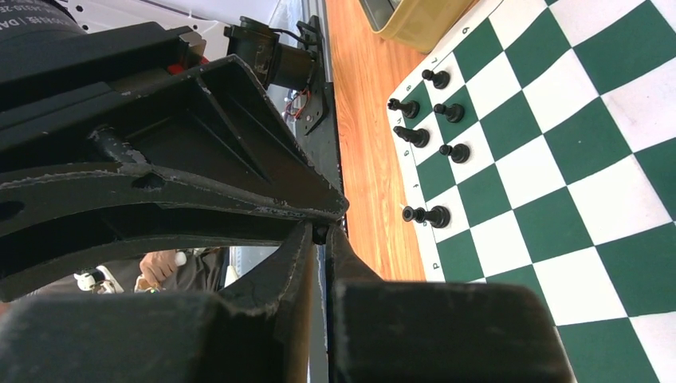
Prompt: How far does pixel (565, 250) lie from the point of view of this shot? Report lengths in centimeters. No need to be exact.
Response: It's roughly 20 centimeters from the lens.

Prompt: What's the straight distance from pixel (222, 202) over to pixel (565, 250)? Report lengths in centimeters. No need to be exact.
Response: Best guess: 19 centimeters.

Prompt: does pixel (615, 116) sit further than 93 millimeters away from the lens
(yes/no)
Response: yes

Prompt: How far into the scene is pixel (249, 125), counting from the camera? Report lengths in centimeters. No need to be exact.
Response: It's about 14 centimeters away.

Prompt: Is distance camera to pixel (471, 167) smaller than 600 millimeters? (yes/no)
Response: yes

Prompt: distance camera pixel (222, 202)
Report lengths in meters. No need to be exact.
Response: The camera is 0.12 meters from pixel (222, 202).

